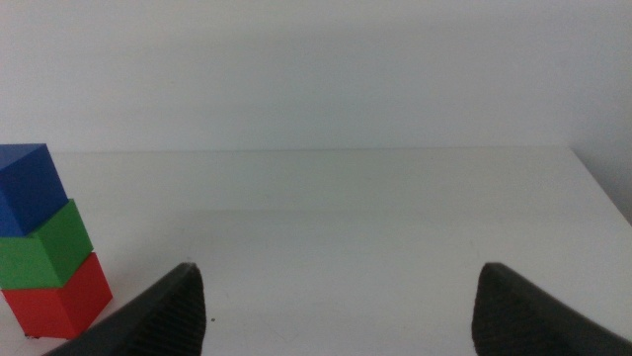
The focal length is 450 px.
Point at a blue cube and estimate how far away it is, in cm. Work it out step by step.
Position in the image: (34, 197)
Opposite edges: (34, 144), (34, 228)
Apparent span = 228 − 144 = 84 px
True span ≈ 6.1 cm
Depth = focal length × true span ÷ apparent span = 450 × 6.1 ÷ 84 = 32.7 cm
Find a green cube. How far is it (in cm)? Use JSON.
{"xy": [42, 256], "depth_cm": 33.1}
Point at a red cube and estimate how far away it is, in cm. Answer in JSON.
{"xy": [55, 311], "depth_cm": 34.9}
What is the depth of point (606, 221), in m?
0.456
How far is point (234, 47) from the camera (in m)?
0.595
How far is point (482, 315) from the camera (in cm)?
11.5
